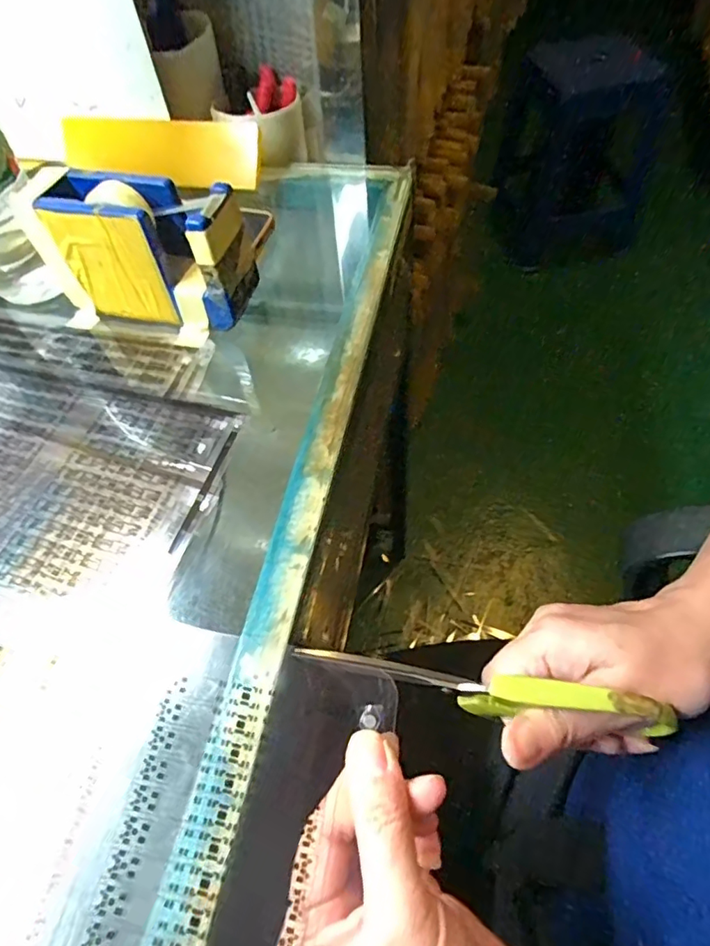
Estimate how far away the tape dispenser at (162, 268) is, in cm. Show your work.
Edge pixels: (20, 207), (272, 231)
True size ≈ 16.6 cm
Size in pixels = √((272 - 20)² + (231 - 207)²) = 253 px
Focal length ≈ 540 px
Distance = focal length · true size / size in pixels = 540 · 16.6 / 253 = 35.4 cm
